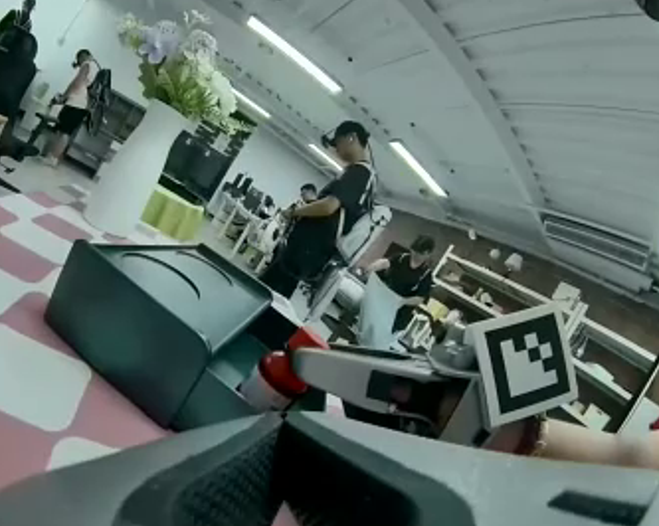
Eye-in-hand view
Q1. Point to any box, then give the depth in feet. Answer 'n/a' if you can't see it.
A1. 143,319, 0.6 feet

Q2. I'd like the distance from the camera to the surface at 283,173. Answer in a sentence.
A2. The estimated depth of the surface at 283,173 from the camera is 14.8 feet.

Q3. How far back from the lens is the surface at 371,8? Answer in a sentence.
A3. The range from the camera to the surface at 371,8 is 7.2 feet.

